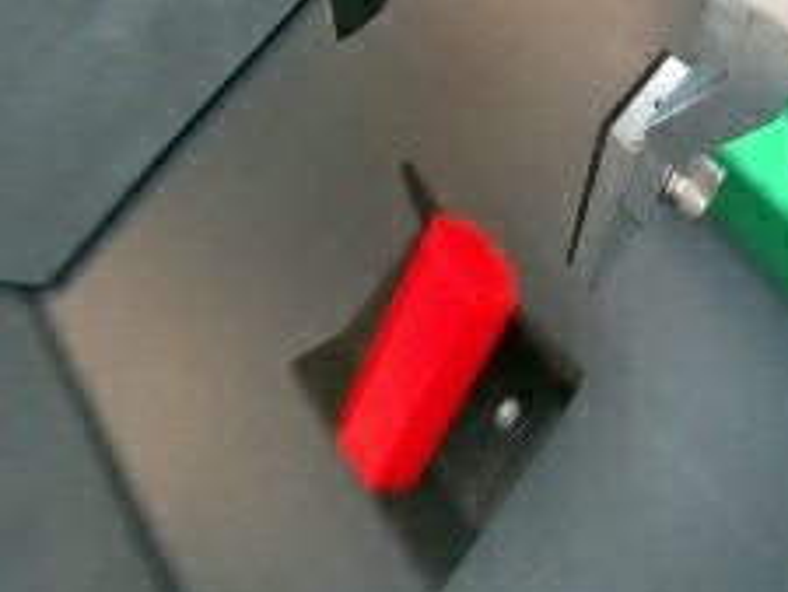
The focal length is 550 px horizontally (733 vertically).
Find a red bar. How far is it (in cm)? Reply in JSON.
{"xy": [457, 296], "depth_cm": 23.7}
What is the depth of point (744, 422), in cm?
29.8
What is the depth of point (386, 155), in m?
0.371
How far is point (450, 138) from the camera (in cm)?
36.8
